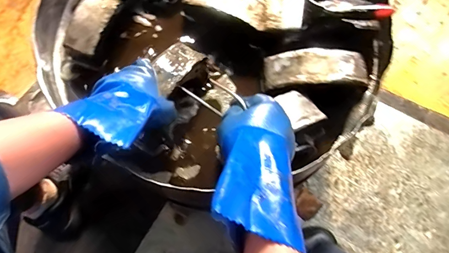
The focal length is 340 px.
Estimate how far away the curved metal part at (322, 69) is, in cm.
54.9
